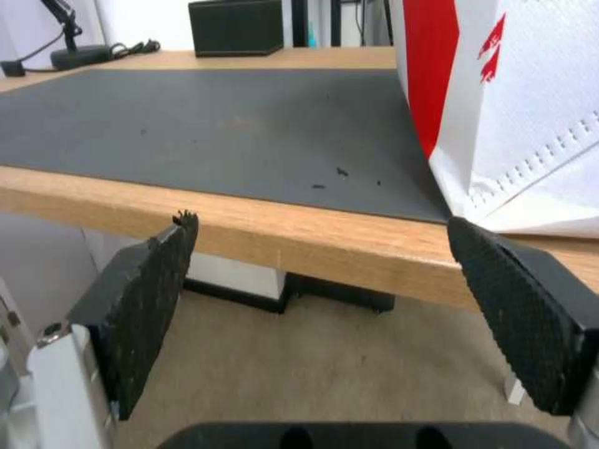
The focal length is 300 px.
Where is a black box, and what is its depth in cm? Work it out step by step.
Pixel: (228, 27)
Endpoints: (191, 28), (282, 27)
Span in pixels = sqrt((282 - 191)^2 + (28 - 27)^2) = 91 px
Real span: about 23.0 cm
Distance from the camera = focal length * real span / span in pixels = 300 * 23.0 / 91 = 75.8 cm
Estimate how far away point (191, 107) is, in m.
0.462
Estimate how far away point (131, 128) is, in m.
0.413
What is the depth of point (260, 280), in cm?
128.7
